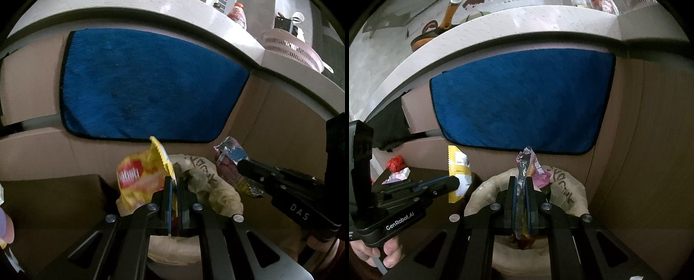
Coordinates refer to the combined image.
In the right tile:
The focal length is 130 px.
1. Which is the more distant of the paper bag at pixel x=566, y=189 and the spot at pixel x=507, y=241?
paper bag at pixel x=566, y=189
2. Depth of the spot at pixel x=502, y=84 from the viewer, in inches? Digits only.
8.4
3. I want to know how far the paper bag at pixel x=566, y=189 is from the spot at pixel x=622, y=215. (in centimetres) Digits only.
14.9
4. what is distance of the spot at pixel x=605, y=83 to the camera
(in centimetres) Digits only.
18.4
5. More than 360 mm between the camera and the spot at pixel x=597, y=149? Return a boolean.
False
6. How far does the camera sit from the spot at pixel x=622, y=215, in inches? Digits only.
7.4
